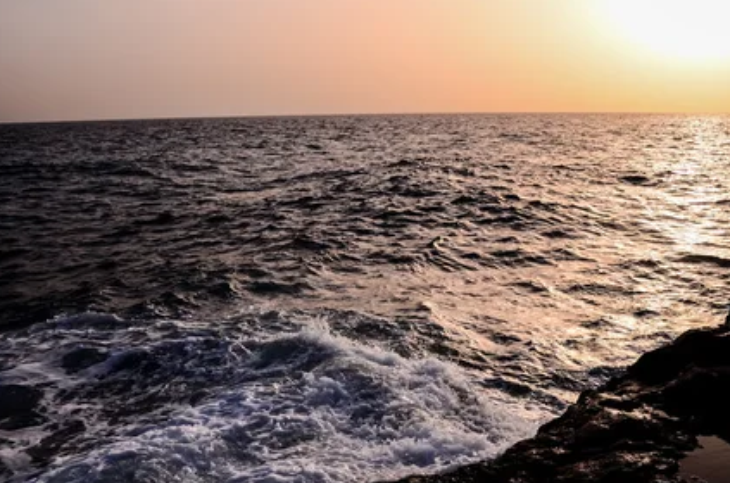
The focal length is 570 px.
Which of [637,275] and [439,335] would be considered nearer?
[439,335]

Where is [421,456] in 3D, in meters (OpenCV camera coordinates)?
(0.60, 2.25, 5.86)

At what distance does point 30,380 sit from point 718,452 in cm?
872

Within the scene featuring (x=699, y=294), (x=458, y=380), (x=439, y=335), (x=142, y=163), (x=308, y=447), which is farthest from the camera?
(x=142, y=163)

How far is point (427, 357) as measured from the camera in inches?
342

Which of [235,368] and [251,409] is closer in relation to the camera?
[251,409]

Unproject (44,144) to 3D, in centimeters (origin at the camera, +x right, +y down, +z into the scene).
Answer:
(-3356, -1015, 6466)

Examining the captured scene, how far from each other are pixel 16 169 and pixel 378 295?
114 feet

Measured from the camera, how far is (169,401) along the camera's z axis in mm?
7548

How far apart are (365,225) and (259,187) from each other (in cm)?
1085

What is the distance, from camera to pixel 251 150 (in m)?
48.9

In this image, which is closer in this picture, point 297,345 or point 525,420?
point 525,420

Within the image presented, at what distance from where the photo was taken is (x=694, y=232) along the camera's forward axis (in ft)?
57.5

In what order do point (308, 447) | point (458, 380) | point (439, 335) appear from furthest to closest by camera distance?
point (439, 335)
point (458, 380)
point (308, 447)

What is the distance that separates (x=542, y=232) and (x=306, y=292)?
29.5 ft

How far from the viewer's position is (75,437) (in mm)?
6861

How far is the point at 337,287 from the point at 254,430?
5.96 m

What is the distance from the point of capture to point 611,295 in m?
11.8

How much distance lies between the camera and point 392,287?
1230 centimetres

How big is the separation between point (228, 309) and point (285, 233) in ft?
22.1

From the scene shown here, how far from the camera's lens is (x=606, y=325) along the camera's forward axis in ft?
33.5

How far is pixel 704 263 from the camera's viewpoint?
13.9 m

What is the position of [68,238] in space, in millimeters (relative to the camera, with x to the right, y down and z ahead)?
(-8853, -44, 18225)
